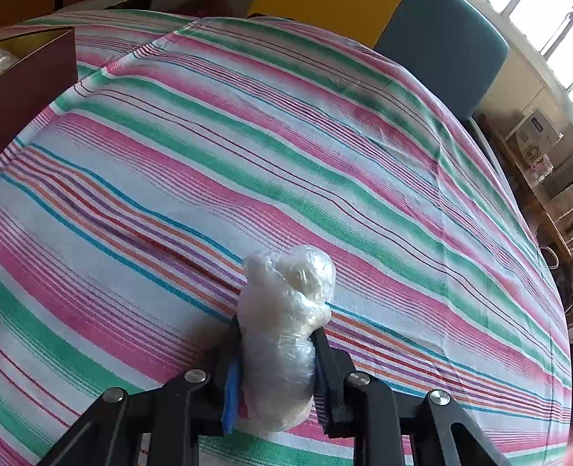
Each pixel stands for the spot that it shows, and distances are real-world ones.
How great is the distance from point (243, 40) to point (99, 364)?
1.043 ft

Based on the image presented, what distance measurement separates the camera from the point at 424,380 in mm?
133

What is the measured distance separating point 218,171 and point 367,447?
0.147 meters

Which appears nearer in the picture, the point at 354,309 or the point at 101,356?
the point at 101,356

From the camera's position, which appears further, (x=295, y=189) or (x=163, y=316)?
(x=295, y=189)

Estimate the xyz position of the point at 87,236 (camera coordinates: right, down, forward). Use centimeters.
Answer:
(-9.3, 0.0, 10.1)

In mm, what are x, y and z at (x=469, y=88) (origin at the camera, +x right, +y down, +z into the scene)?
(554, -440, 582)

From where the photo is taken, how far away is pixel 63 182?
0.106 metres

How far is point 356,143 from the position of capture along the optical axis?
22.5cm

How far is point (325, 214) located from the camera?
0.165m

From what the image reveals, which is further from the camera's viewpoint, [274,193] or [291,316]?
[274,193]

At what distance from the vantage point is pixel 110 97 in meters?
0.148

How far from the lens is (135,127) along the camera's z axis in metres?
0.143

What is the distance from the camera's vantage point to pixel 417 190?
0.749ft

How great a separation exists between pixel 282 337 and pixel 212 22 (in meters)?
0.349

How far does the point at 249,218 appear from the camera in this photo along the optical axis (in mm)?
142

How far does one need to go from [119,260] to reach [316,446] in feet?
0.404

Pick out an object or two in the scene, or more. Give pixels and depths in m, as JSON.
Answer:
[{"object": "striped tablecloth", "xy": [231, 144], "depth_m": 0.165}]
